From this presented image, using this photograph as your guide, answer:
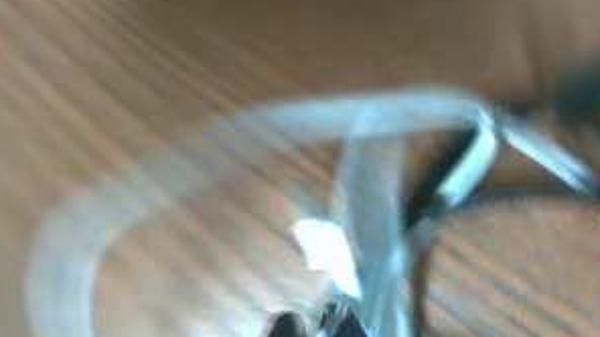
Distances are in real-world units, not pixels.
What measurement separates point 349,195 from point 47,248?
118mm

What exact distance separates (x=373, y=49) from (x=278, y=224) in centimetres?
6.3

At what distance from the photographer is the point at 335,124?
20.9cm

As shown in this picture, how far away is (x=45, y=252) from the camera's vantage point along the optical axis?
244mm

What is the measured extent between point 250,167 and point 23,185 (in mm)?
96

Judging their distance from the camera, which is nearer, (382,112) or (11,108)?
(382,112)

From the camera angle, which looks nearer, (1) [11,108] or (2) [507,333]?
(2) [507,333]

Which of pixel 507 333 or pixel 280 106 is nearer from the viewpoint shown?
pixel 507 333

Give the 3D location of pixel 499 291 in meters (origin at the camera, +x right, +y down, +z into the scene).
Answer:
(0.056, 0.034, 0.187)

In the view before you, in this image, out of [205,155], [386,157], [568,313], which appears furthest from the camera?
[205,155]

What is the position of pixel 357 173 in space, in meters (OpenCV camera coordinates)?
(0.018, 0.001, 0.204)

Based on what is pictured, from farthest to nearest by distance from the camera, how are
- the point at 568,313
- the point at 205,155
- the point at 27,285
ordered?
the point at 27,285 > the point at 205,155 > the point at 568,313

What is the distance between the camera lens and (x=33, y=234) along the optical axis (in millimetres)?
247

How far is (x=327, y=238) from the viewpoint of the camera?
0.675ft

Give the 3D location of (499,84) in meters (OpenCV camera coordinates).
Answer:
(0.059, -0.025, 0.193)

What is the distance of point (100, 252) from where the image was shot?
0.773ft

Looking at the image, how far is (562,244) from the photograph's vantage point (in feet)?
0.597

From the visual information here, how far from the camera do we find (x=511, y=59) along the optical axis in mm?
192

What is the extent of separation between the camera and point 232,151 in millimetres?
221

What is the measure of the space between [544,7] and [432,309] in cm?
9.4

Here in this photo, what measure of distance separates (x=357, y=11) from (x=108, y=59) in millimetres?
97

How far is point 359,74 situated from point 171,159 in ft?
0.237

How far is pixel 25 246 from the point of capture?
248 mm
